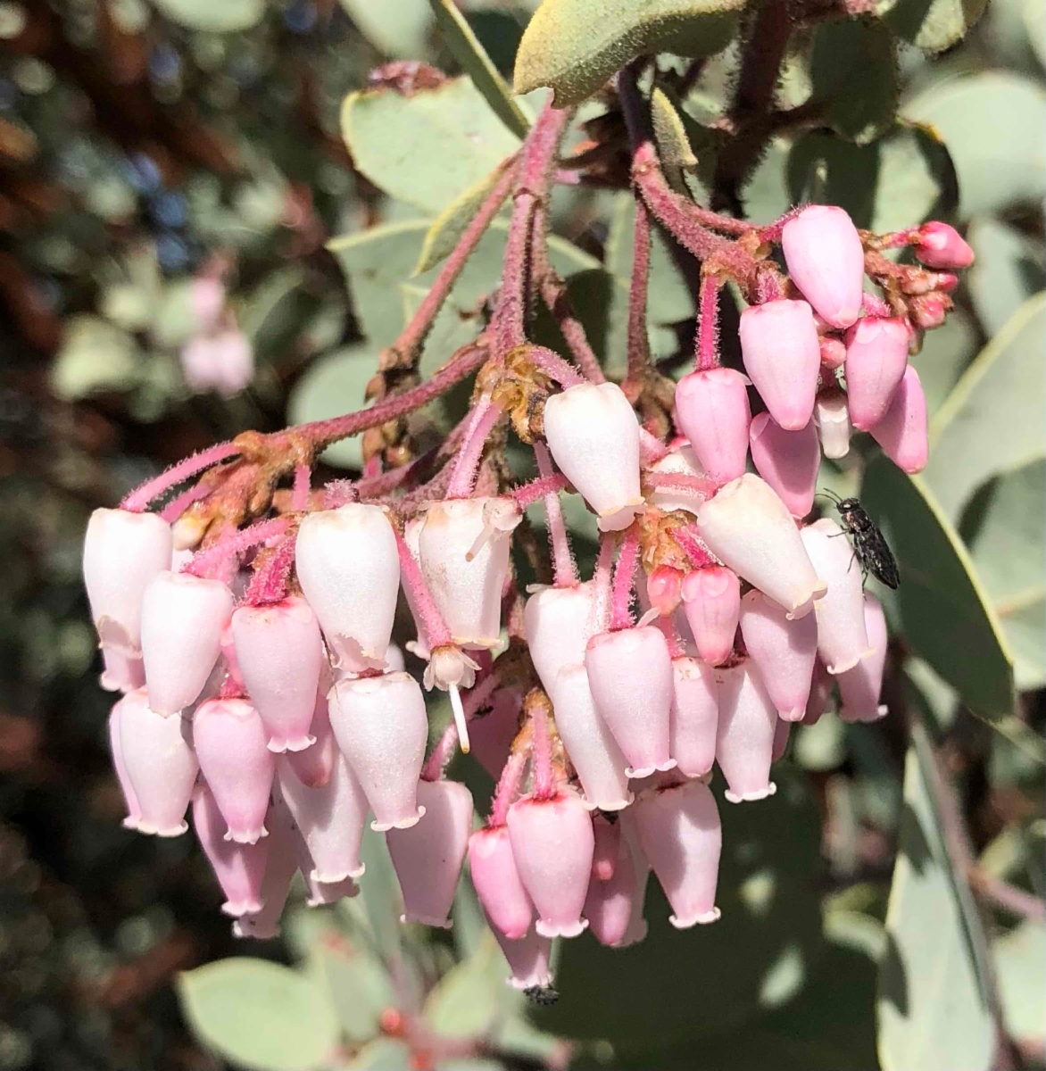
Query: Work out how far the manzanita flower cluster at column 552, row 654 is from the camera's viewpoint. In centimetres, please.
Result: Around 8.1 cm.
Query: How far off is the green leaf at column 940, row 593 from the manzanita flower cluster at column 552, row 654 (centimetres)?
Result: Best guess: 2.8 cm.
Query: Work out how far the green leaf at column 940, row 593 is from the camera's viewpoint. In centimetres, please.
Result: About 9.8 cm.
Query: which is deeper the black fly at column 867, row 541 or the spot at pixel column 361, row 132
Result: Probably the spot at pixel column 361, row 132.
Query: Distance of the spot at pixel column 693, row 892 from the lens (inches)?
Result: It's about 3.4 in away.
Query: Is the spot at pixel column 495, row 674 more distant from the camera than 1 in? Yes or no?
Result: Yes.
